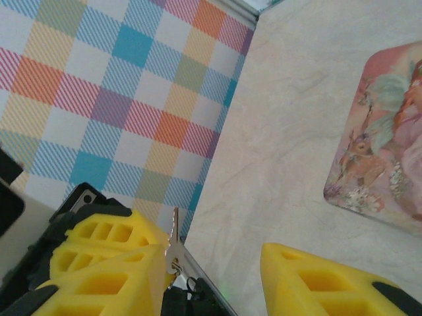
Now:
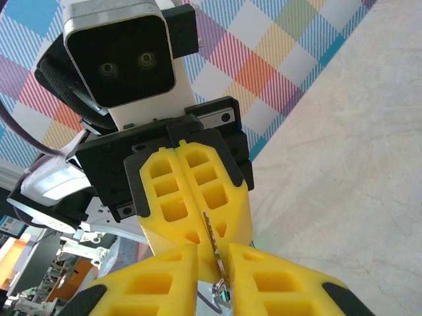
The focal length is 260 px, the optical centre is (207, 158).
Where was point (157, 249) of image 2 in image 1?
moved
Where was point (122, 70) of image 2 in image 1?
moved
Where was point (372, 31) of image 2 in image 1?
[253, 72]
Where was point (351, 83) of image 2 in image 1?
[251, 116]
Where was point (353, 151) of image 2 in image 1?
[271, 171]
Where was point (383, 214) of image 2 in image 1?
[311, 217]
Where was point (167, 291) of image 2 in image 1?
on the gripper
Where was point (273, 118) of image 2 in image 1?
[201, 163]
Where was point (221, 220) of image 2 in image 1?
moved
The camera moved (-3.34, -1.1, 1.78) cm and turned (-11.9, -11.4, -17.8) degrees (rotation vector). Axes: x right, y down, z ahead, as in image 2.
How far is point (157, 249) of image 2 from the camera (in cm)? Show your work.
Same point in image 1: it moved, so can't triangulate
Depth ≈ 10.7 cm
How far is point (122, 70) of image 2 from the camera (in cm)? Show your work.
Same point in image 1: it moved, so can't triangulate
Depth ≈ 11.9 cm
